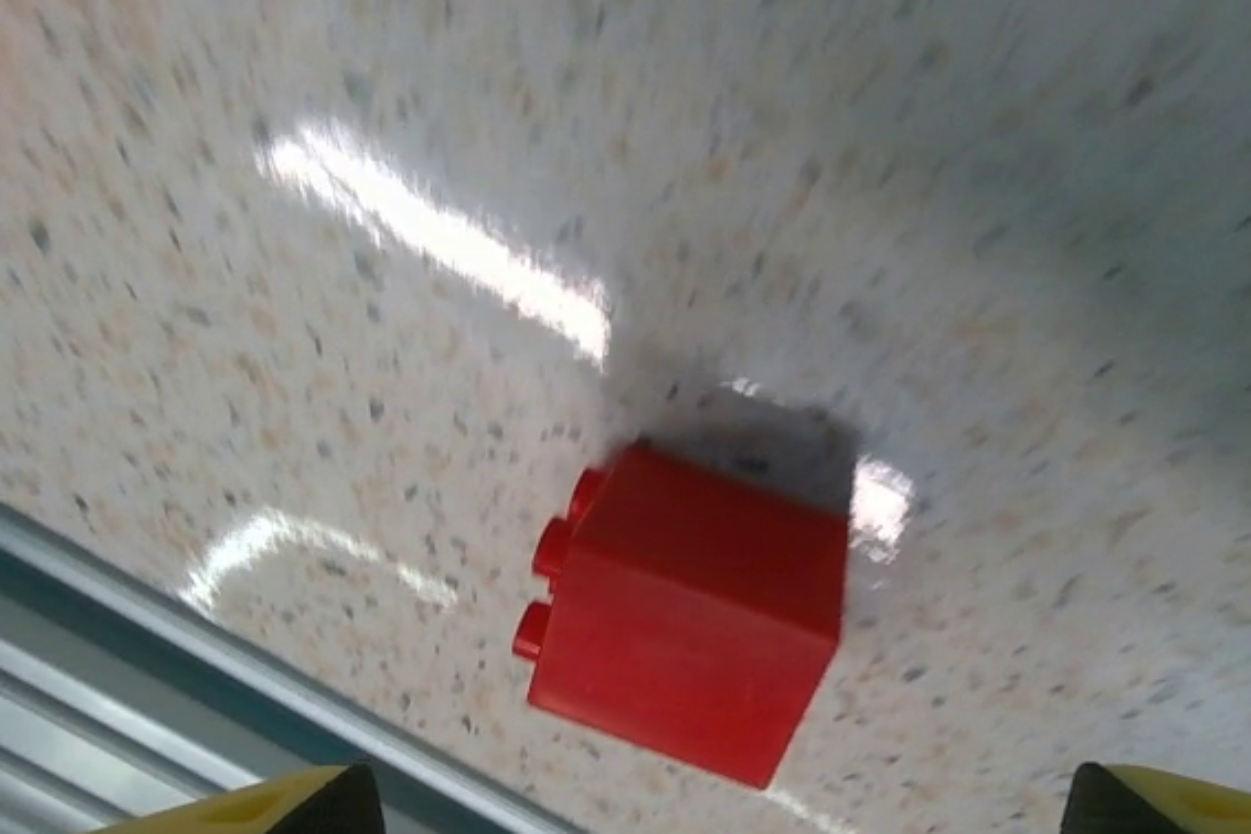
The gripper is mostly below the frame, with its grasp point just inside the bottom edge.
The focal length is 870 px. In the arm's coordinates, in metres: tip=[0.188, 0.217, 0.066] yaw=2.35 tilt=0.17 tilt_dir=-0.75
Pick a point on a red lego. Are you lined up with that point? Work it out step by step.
Red lego: at (685, 638)
Spot straight below the gripper: (754, 656)
Gap right in the image ≈ -0.010 m
Gap up in the image ≈ 0.003 m
Image right, in the arm's axes = (cos(yaw), sin(yaw)) = (cos(2.35), sin(2.35)) = (-0.703, 0.711)
Image up, in the arm's axes = (-sin(yaw), cos(yaw)) = (-0.711, -0.703)
Move = gap right × image right + gap up × image up = -0.010 × (-0.703, 0.711) + 0.003 × (-0.711, -0.703) = (0.005, -0.009) m
New position = tip + move = (0.188, 0.217) + (0.005, -0.009) = (0.193, 0.208) m
Length of the move = √(0.005² + (-0.009)²) = 0.010 m
Lined up (within 0.02 m)? 0.010 < 0.02, so yes
